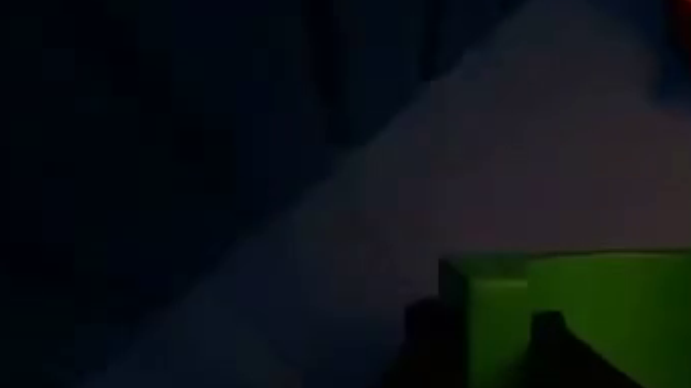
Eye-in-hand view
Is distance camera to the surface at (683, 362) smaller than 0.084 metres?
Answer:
No
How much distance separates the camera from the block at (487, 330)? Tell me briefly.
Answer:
That's 0.087 metres.
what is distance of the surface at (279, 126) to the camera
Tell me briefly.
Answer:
It's about 0.150 metres away.
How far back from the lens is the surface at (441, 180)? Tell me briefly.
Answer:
It's roughly 0.195 metres from the lens.
